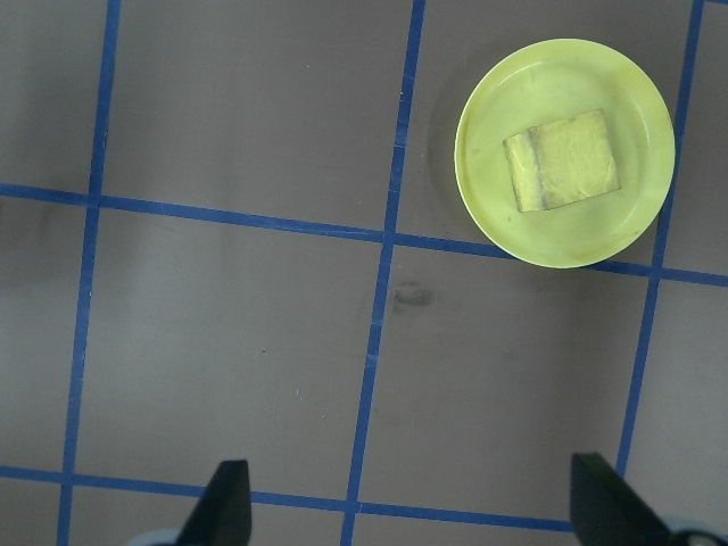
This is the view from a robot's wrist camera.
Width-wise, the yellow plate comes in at 18 centimeters.
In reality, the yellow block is 7 centimeters wide.
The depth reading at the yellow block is 38 centimeters.
